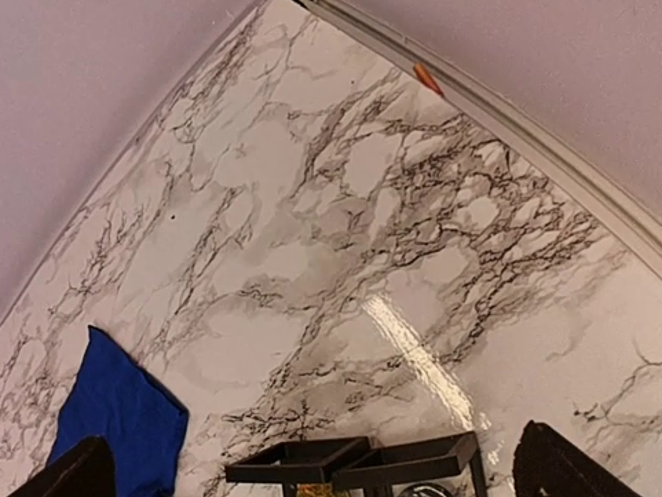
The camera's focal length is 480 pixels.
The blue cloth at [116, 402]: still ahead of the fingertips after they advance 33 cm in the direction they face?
no
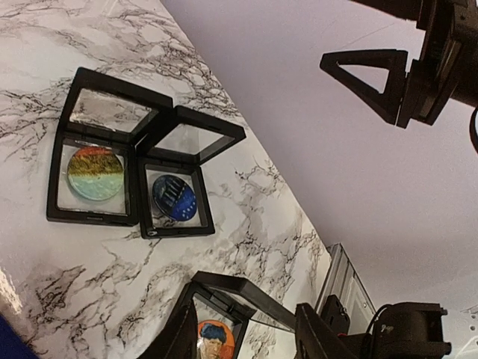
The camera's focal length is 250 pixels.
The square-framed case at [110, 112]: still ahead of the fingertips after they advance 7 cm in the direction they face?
yes
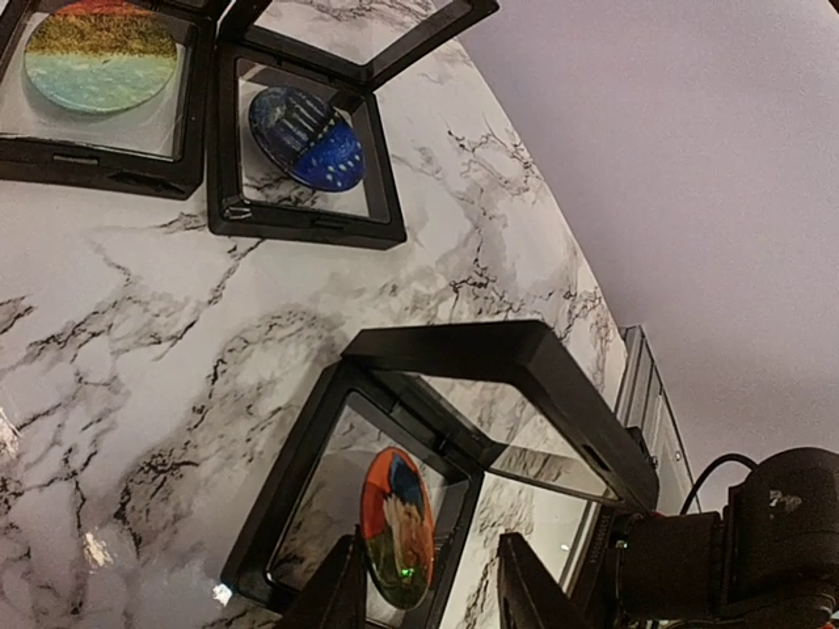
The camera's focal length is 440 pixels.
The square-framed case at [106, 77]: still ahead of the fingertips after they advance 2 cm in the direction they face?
yes
